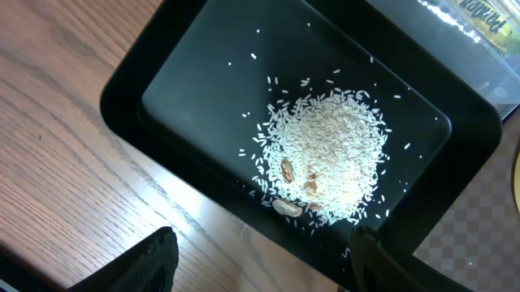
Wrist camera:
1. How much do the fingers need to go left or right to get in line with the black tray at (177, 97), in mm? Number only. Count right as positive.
-73
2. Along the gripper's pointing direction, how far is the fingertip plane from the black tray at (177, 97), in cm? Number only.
15.2
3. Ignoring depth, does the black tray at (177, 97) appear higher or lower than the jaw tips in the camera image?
higher
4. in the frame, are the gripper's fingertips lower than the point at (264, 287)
no
